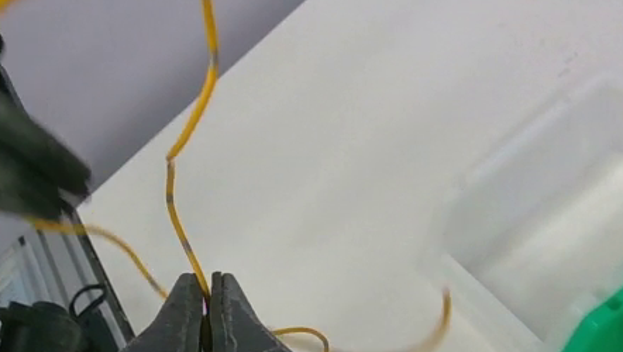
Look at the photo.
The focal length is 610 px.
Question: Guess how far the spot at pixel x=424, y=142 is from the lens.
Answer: Around 57.1 cm

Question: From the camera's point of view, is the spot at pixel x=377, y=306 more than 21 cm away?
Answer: Yes

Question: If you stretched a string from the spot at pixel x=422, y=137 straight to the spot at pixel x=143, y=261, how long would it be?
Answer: Around 31.1 cm

